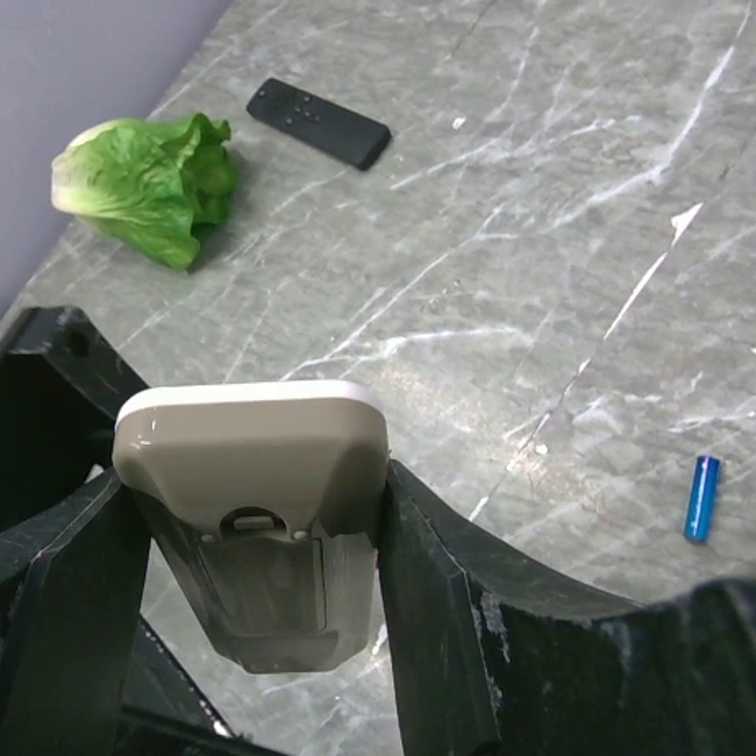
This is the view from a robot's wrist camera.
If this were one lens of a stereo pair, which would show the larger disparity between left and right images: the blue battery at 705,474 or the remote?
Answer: The blue battery.
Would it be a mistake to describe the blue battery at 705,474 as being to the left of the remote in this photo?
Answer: Yes.
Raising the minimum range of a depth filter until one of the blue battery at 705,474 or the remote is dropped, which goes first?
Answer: The blue battery.
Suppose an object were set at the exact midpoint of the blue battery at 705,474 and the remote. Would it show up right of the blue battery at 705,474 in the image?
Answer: No.
